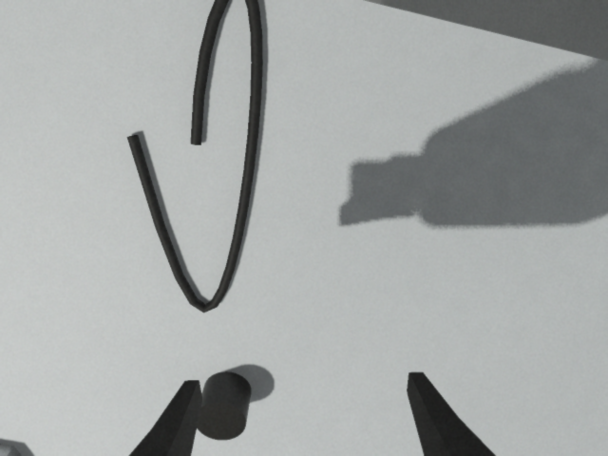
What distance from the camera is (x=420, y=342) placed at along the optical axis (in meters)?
0.231

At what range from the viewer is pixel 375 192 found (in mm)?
195

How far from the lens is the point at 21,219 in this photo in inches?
7.90

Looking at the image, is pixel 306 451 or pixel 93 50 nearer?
pixel 93 50

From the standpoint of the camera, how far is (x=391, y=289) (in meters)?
0.217

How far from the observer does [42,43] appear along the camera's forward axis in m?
0.169

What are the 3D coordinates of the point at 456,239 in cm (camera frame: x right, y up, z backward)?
(8.0, -0.6, -20.5)

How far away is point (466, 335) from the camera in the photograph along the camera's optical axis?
229 mm

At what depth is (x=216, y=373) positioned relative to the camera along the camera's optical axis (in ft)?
0.787

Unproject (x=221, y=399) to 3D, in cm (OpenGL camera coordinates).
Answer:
(-4.6, -9.6, -22.0)

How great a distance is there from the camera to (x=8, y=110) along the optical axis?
180 millimetres

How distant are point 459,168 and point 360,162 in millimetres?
48

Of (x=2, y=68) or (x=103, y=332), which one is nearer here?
(x=2, y=68)

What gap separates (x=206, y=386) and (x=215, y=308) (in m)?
0.052

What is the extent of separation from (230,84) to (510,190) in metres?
0.145

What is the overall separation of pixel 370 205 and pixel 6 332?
22.2 cm

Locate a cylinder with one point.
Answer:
[224, 406]

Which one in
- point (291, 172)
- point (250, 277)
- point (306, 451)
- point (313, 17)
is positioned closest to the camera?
point (313, 17)
